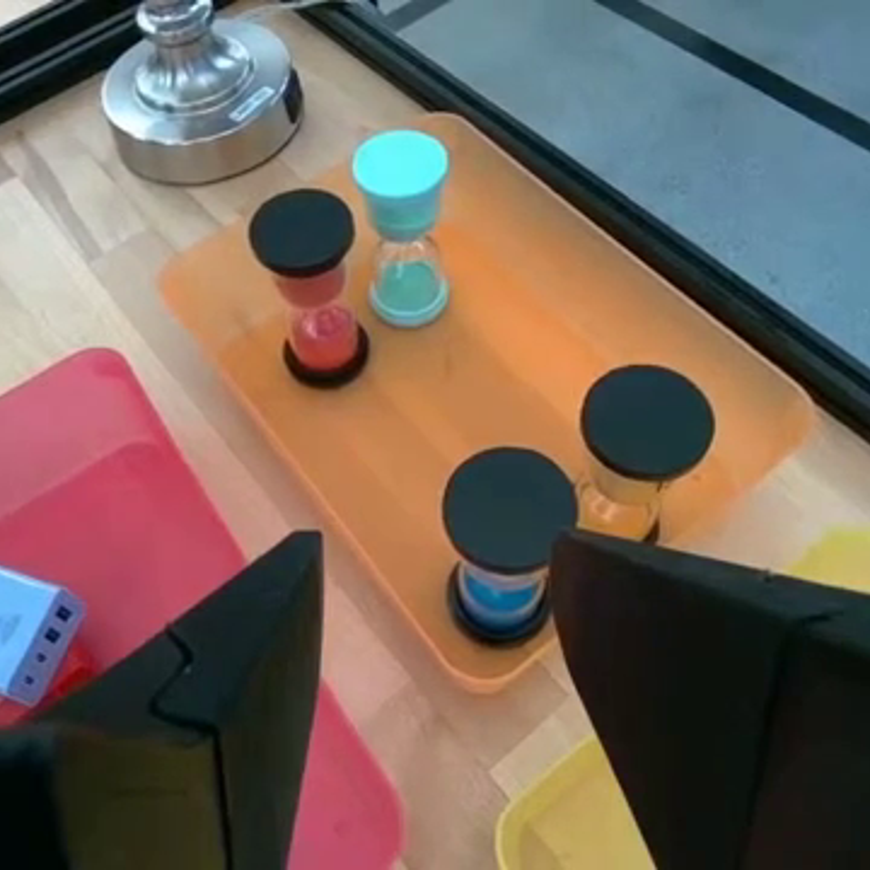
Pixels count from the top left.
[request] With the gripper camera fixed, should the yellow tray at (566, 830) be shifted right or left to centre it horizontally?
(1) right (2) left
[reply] (2)
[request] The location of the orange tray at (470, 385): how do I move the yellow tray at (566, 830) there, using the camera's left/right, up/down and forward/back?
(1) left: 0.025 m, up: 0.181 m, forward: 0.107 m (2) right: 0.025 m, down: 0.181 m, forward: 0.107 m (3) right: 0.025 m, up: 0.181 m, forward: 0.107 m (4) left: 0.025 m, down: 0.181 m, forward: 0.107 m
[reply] (1)
